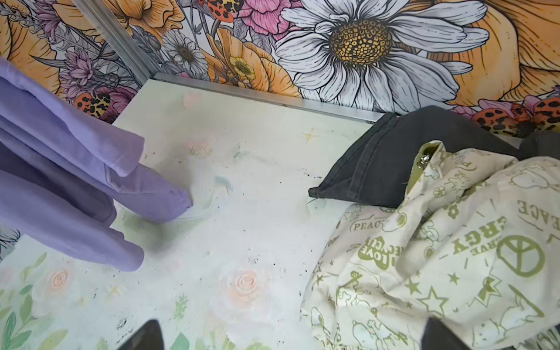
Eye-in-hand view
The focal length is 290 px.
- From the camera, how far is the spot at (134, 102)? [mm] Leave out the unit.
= 781
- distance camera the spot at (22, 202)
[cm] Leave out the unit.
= 35.2
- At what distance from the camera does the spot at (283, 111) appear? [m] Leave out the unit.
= 0.602
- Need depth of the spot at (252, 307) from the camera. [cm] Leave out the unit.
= 43.5
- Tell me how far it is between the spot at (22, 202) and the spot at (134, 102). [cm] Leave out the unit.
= 48.4
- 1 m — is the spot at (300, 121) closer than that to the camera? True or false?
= true
